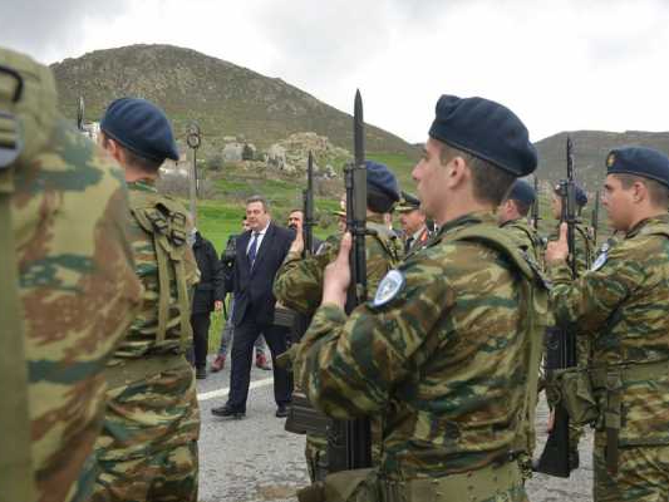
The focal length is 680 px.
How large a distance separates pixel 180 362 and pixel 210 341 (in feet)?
23.1

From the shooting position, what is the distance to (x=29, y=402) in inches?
36.1

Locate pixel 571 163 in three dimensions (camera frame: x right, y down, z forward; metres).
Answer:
(1.77, -0.65, 5.02)

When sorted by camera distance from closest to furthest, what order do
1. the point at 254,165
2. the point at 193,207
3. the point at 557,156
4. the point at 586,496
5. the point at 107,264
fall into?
the point at 107,264, the point at 586,496, the point at 193,207, the point at 557,156, the point at 254,165

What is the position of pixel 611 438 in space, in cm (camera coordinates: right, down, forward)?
(122, 82, 296)

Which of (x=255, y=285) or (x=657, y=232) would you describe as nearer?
(x=657, y=232)

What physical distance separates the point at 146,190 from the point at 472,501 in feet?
5.27

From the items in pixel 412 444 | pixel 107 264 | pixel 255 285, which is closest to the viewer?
pixel 107 264

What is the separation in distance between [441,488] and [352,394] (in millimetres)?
369

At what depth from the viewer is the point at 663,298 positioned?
2900mm

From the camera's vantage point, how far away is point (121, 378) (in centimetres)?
241

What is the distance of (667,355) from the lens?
2.95 m

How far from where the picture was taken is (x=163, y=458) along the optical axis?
2488 millimetres

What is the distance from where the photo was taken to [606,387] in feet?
10.0

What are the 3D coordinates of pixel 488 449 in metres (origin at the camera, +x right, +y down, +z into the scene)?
(0.42, 0.54, 1.83)

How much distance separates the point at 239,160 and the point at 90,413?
72148 millimetres

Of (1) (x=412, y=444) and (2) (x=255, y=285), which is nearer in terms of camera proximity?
(1) (x=412, y=444)

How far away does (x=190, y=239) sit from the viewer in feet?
8.70

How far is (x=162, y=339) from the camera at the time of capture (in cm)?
249

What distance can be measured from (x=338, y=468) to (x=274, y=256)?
14.5 ft

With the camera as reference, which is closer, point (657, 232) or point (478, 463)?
point (478, 463)

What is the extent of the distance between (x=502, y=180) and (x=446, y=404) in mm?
690

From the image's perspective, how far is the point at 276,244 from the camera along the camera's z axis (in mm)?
6678
